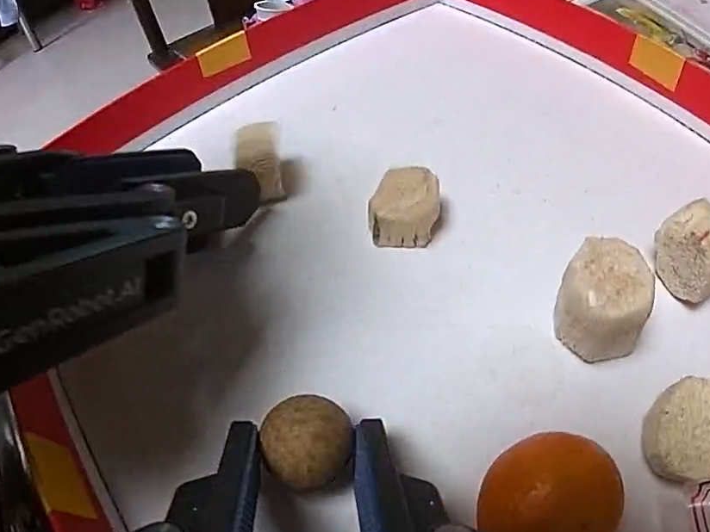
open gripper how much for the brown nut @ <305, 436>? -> 1.9 centimeters
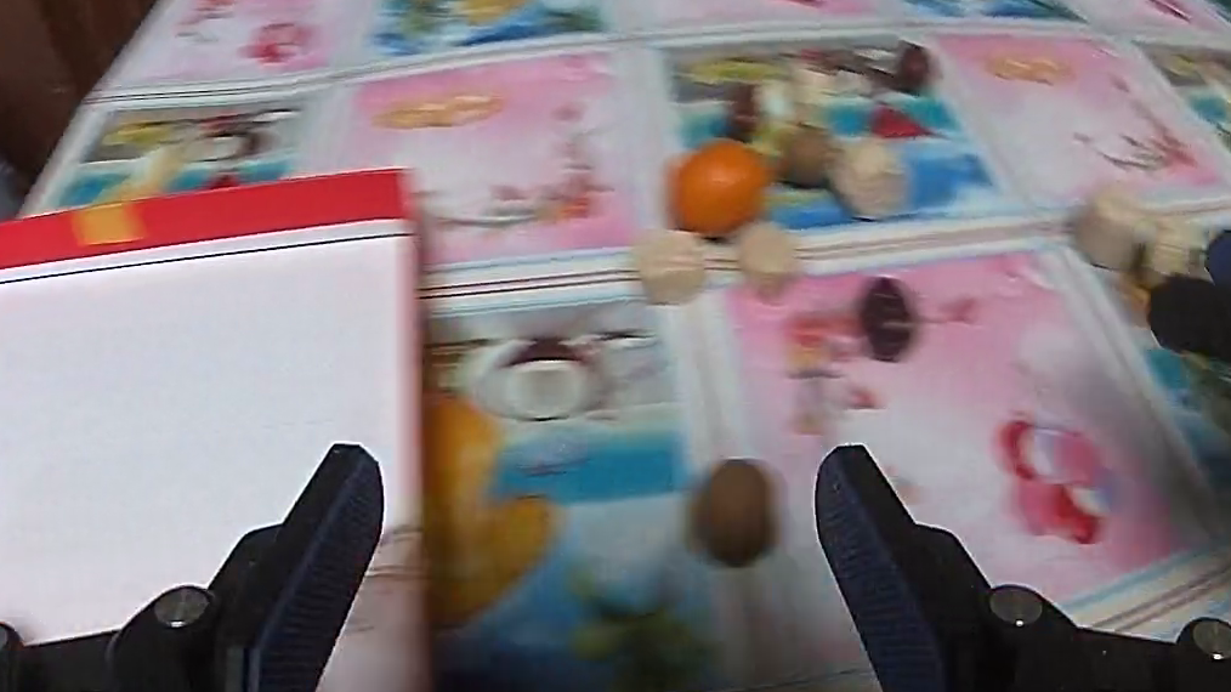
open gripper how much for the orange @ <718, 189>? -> 3.0 centimeters
